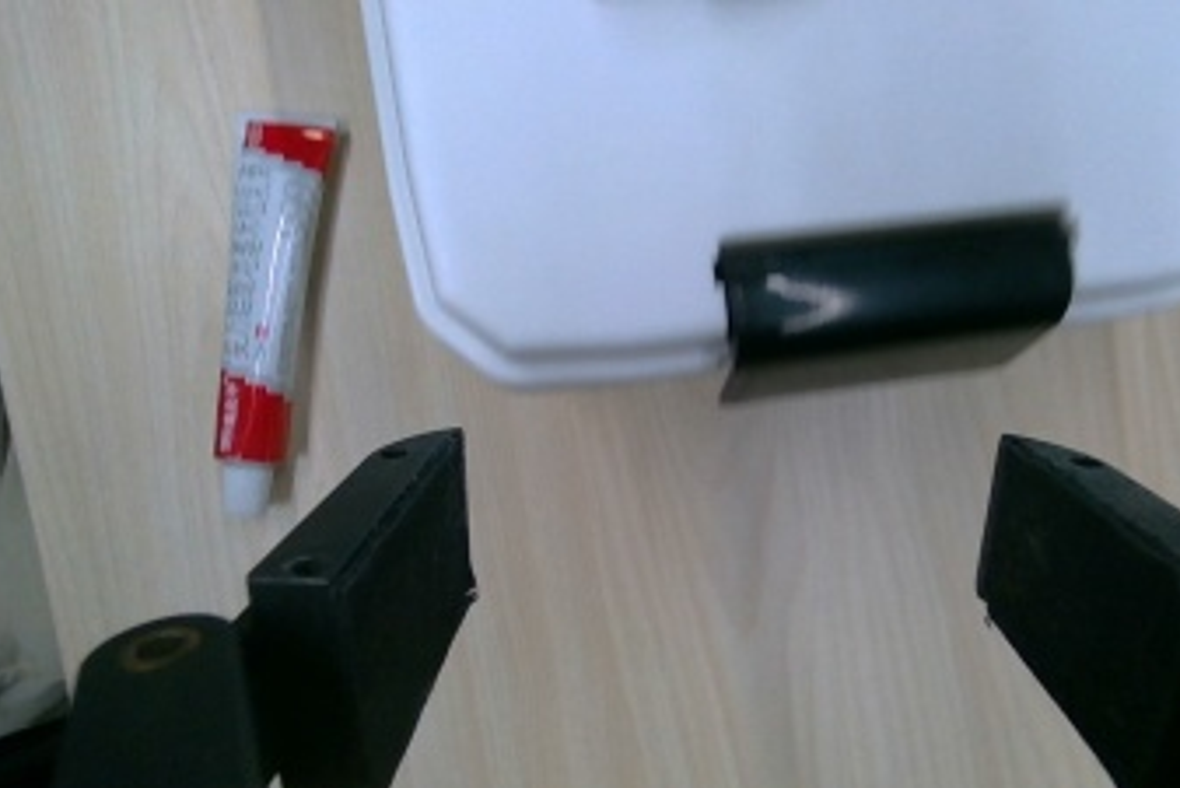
If the goal is to get the tube farther from the photo's vertical midline, should I tap its right or left side?
=> right
Sorting the lid and the tube by pixel x in ascending order, which comes first, the lid or the tube?
=> the tube
Assuming they are the same real size, which would fill more of this camera's frame, the lid or the tube?
=> the lid
Suppose someone insists the lid is not closer to the camera than the tube. Are they right or wrong?
=> wrong
Which is nearer to bumping into the top border of the picture: the tube or the lid?
=> the lid
If each object's y is its pixel distance from the top edge of the image, which is farther from zero, the tube or the lid?
=> the tube
